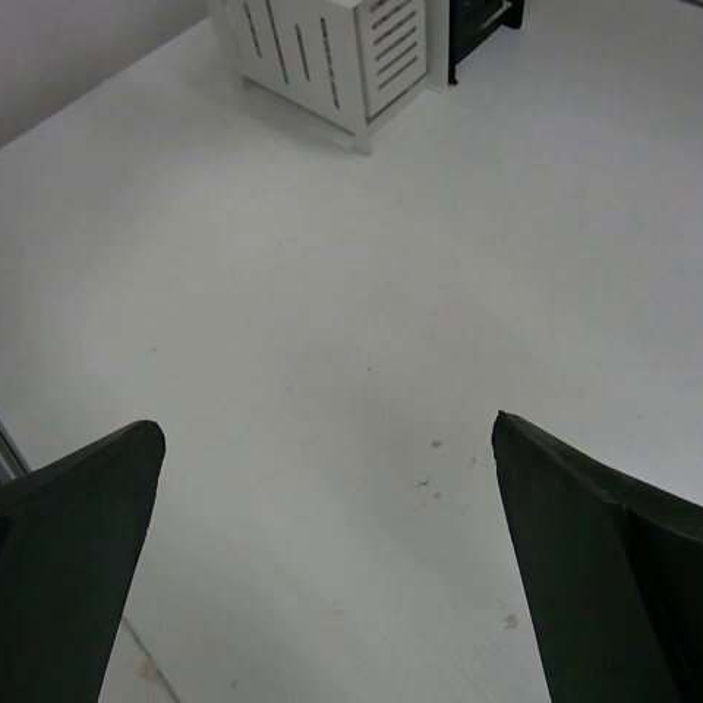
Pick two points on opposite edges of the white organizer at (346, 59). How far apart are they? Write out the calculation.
Real size: about 17.0 cm
Opposite edges: (243, 76), (423, 76)
Apparent size = 423 - 243 = 180 px
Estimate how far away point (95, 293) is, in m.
0.466
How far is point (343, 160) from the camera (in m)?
0.500
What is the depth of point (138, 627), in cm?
33.4
